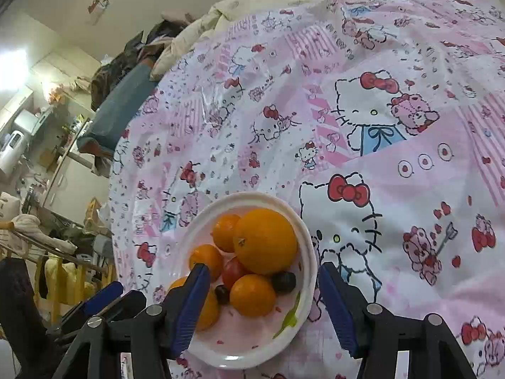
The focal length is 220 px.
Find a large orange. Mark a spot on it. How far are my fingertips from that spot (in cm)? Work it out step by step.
Where the fingertips would meet: at (266, 272), depth ≈ 12.9 cm
Large orange: at (264, 237), depth ≈ 18.7 cm
Forward = object depth − fingertip depth = 18.7 − 12.9 = 5.8 cm
Right of the fingertips ≈ -0.1 cm
Down from the fingertips ≈ -1.5 cm
Total distance = √(forward² + right² + down²) = √(5.8² + (-0.1)² + (-1.5)²) = 6.0 cm
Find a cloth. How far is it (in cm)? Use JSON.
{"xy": [437, 217], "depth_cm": 13.8}
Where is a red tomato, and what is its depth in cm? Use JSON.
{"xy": [234, 270], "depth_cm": 22.2}
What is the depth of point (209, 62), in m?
0.471
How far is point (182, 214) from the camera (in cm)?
32.4
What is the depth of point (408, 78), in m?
0.188
